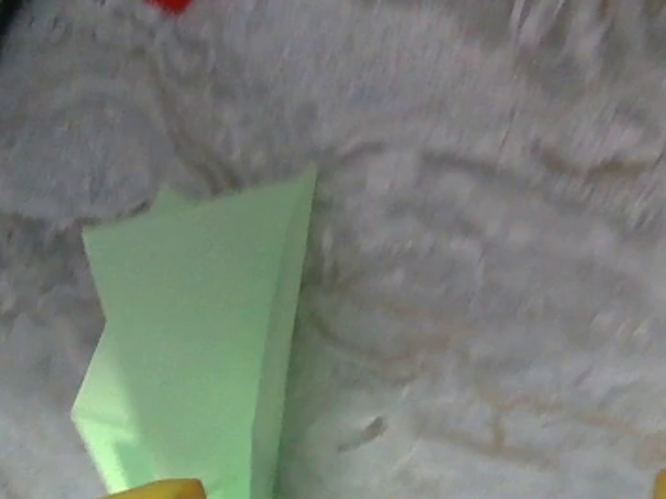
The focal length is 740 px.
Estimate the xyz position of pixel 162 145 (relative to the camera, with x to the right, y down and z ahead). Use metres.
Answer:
(-0.078, -0.048, 0.350)

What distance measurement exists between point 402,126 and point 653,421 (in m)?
0.129

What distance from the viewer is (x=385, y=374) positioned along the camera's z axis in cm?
25.1

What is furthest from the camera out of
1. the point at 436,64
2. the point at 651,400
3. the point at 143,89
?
the point at 143,89

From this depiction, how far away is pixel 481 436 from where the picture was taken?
0.224 metres

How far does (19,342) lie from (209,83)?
183mm

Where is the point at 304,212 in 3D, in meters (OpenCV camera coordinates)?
(-0.010, -0.014, 0.282)

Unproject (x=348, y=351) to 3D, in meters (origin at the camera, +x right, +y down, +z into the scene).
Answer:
(0.006, 0.036, 0.263)

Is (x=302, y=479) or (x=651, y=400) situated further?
(x=302, y=479)

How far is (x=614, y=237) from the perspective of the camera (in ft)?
0.664

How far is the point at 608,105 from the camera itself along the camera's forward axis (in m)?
0.208

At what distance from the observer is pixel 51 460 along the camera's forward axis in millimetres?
379

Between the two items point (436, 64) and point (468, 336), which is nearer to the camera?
point (468, 336)

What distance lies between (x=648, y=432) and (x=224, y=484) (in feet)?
0.520

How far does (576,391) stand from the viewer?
205 mm

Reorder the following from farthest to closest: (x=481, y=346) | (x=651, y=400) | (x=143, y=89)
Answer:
1. (x=143, y=89)
2. (x=481, y=346)
3. (x=651, y=400)

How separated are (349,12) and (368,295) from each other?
11.0 centimetres

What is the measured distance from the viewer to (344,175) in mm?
274

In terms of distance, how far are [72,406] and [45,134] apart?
15.1cm

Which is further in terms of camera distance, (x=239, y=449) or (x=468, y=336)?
(x=239, y=449)

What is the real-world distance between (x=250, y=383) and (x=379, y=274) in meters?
0.067

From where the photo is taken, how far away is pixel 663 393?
0.619 feet

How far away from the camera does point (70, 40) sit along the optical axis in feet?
1.373
